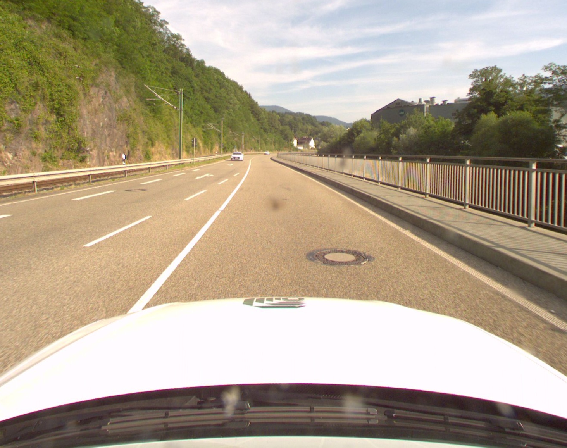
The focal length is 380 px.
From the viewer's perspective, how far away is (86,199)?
11.3 meters

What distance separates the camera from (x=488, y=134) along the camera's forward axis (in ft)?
153

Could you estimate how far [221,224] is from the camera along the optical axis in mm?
7645

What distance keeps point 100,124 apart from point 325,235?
32504 mm

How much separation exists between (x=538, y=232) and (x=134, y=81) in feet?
175

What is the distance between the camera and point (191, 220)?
8078 millimetres

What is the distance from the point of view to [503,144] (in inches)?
1598

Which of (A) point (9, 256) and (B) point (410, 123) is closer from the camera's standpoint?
(A) point (9, 256)

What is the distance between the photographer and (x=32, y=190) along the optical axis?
44.9ft

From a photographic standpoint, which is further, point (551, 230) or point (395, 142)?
point (395, 142)

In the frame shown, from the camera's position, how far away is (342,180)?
15716 mm

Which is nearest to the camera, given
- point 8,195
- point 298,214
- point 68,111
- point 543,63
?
point 298,214

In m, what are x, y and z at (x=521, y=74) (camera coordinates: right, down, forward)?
(32.57, -20.15, 50.00)

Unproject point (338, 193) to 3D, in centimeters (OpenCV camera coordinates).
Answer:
(185, -106, 1282)

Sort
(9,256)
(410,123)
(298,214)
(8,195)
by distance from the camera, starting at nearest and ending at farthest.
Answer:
(9,256) < (298,214) < (8,195) < (410,123)

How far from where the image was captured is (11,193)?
40.4 ft

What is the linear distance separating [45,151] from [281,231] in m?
24.2

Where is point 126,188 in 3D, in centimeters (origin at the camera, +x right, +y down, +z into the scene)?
(-613, -135, 1436)

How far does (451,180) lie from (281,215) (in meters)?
4.42

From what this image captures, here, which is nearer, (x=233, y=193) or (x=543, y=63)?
(x=233, y=193)

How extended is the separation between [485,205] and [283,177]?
13.3m

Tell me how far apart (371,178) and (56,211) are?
1195cm

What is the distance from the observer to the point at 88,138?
3058cm
